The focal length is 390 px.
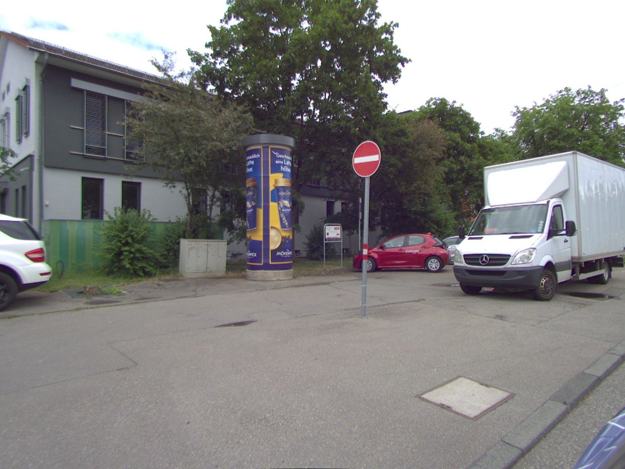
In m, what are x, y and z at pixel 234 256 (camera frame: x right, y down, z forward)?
(-4.04, 1.09, 19.94)

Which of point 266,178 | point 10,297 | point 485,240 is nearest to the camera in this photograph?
point 10,297

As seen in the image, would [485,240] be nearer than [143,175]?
Yes

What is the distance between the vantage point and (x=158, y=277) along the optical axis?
37.7 ft

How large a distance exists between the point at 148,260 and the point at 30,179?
6.08 meters

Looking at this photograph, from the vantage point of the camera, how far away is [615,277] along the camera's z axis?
1247cm

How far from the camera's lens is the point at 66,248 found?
12242mm

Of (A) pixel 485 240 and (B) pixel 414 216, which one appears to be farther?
(B) pixel 414 216

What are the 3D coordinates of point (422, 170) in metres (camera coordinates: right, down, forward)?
(5.95, -3.36, 21.07)

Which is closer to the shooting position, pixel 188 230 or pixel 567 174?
pixel 567 174

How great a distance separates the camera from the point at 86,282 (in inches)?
396

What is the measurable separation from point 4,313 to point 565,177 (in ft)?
40.0

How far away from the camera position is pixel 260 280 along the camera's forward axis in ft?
37.0

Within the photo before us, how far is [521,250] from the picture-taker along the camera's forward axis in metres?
8.25

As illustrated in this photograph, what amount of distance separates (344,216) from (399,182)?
4018mm

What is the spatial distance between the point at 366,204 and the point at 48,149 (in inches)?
542

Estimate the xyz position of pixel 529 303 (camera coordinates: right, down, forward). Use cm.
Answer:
(438, 134, 788)

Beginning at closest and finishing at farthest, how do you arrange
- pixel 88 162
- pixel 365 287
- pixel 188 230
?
pixel 365 287, pixel 188 230, pixel 88 162

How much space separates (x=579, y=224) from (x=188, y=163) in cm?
1022

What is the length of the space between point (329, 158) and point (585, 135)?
3905 cm

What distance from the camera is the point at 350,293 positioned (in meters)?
9.17

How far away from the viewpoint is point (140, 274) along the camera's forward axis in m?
11.7

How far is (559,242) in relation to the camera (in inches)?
348
